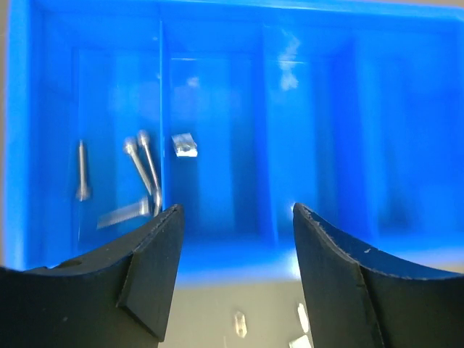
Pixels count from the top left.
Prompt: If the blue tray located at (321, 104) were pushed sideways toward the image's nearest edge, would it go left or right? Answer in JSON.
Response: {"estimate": "right"}

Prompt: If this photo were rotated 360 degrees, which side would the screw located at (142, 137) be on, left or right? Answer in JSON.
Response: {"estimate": "left"}

